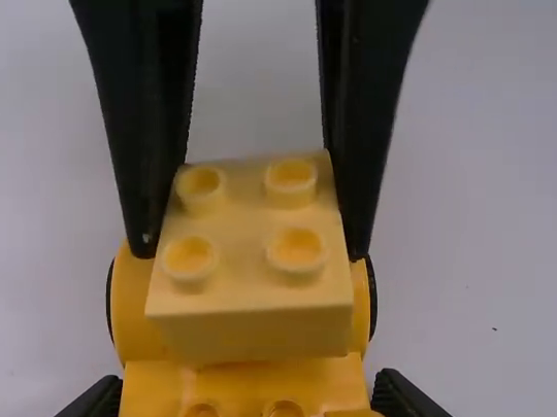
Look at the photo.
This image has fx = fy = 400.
[request] Set the gripper width for the pale yellow brick: how wide is it?
(a) 1.9 cm
(b) 3.2 cm
[reply] b
[request] Along the viewing direction, how far away is the pale yellow brick?
(a) 6.7 cm
(b) 1.9 cm
(c) 3.6 cm
(d) 1.0 cm
[reply] a
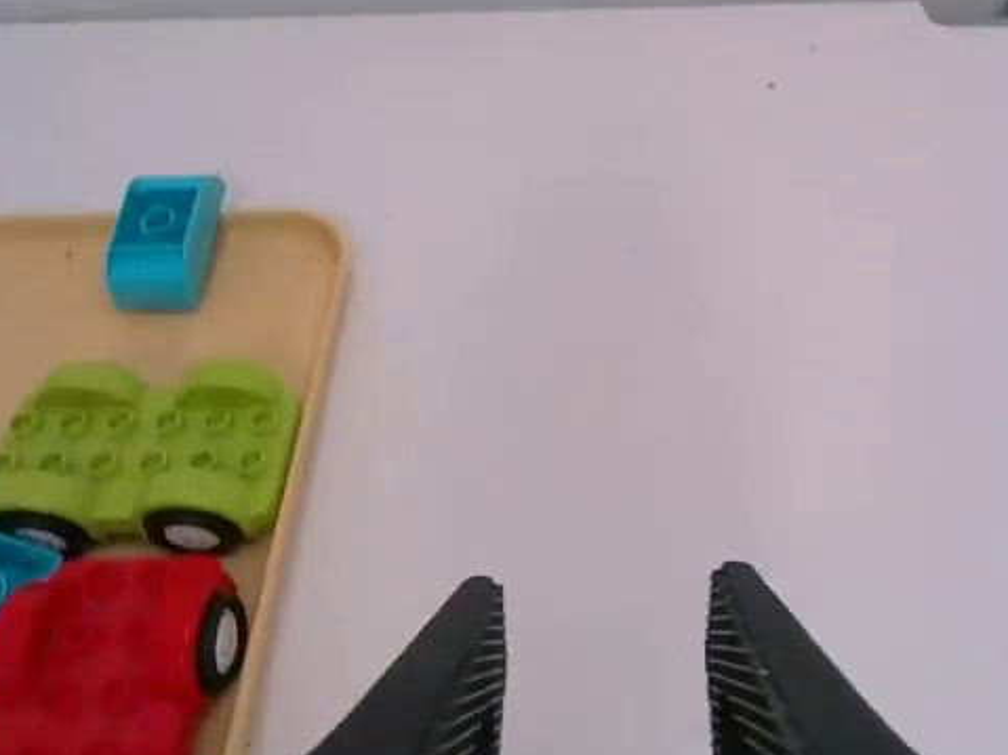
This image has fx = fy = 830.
[request] Along the viewing direction, how far away is the blue block?
(a) 32.5 cm
(b) 22.3 cm
[reply] a
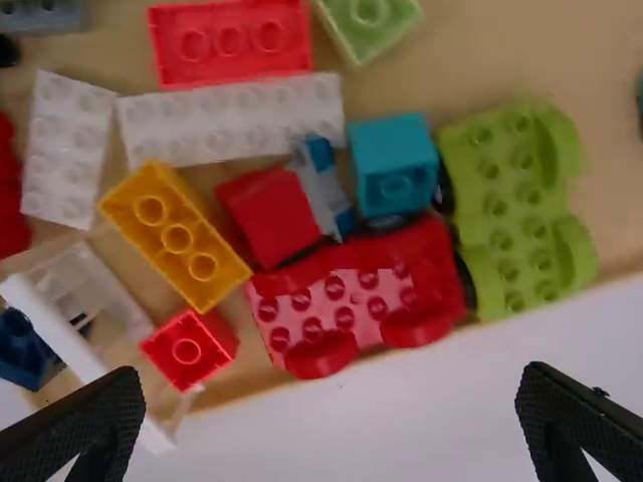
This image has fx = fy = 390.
[request] Along the viewing direction, how far away is the orange-yellow brick at x=176, y=235?
(a) 17.2 cm
(b) 7.9 cm
(c) 37.3 cm
[reply] a
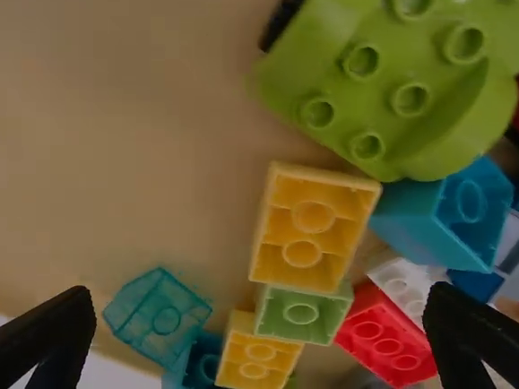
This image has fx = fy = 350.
[request] Along the viewing direction, how far away is the teal brick at x=158, y=313?
(a) 16.0 cm
(b) 63.3 cm
(c) 31.8 cm
[reply] a
